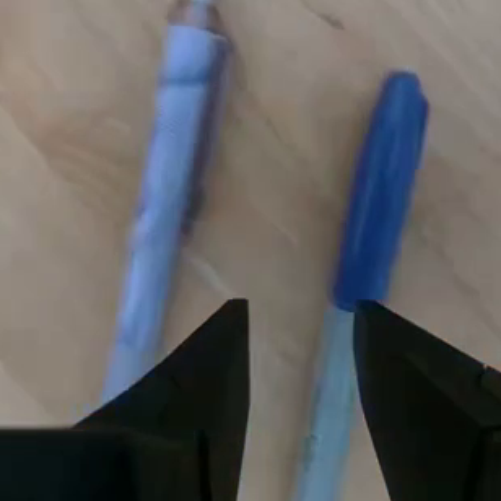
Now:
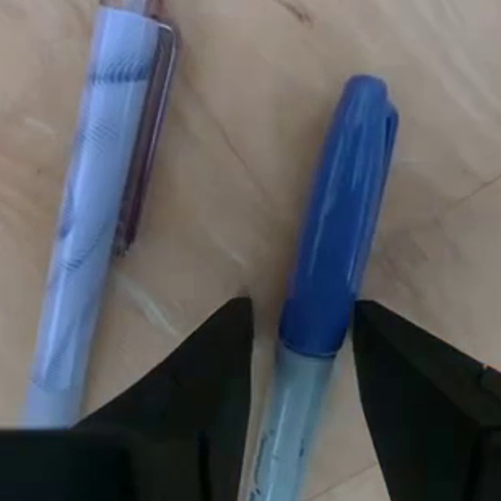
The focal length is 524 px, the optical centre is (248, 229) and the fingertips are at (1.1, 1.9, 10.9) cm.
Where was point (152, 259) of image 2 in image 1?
[212, 234]
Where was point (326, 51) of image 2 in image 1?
[357, 51]
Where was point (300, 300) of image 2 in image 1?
[346, 269]
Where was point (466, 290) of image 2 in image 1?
[488, 253]
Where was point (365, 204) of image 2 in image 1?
[401, 185]
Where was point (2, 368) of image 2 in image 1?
[89, 331]
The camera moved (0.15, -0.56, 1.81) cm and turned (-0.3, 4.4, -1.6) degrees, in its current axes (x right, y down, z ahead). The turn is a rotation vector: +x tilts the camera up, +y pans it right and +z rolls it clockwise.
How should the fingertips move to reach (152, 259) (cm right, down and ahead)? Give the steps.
Match in image 1: (212, 234)
Lens distortion: small
Without the rotation = (212, 234) rotated by (0.3, -4.4, 1.6) degrees = (171, 230)
Parallax in y = 230 - 259 = -29 px
Pixels from centre = 230 - 229 = 1 px
Depth = (focal length * move down - pixels from centre * move ahead) / parallax = (524 * (-0.56) - 1 * 1.81) / (-29) = (-293.44 - 1.81) / (-29) = -295.25 / (-29) = 10.2 cm
Right of the camera = (x - centre x) * depth / focal length = (152 - 248) * 10.2 / 524 = -1.9 cm
Down from the camera = (y - centre y) * depth / focal length = (259 - 229) * 10.2 / 524 = 0.6 cm
Offset = (right, down, depth) - fingertips = (-1.9, 0.6, 10.2) - (1.1, 1.9, 10.9) = (-3.0, -1.3, -0.7) cm
Is that point where the fingertips would close? maybe
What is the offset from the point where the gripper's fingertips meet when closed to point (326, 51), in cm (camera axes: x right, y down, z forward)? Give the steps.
Match in image 1: (357, 51)
Lens distortion: small
Without the rotation = (357, 51) rotated by (0.3, -4.4, 1.6) degrees = (321, 53)
Parallax in x = 321 - 326 = -5 px, too small to triangulate
Depth ~ 9.3 cm
Right of the camera = (x - centre x) * depth / focal length = (326 - 248) * 9.3 / 524 = 1.4 cm
Down from the camera = (y - centre y) * depth / focal length = (51 - 229) * 9.3 / 524 = -3.2 cm
Offset = (right, down, depth) - fingertips = (1.4, -3.2, 9.3) - (1.1, 1.9, 10.9) = (0.3, -5.1, -1.6) cm
Is that point where the fingertips would close? no
